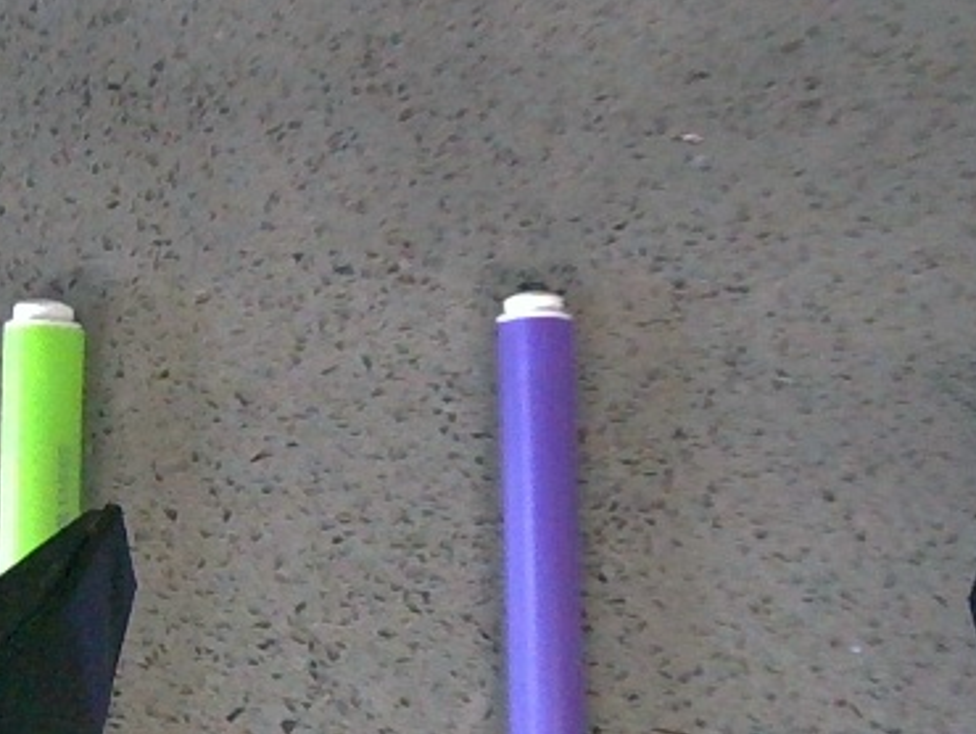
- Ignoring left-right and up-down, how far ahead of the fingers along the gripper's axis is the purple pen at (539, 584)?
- 7 cm
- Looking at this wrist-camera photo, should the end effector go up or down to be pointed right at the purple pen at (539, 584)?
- down
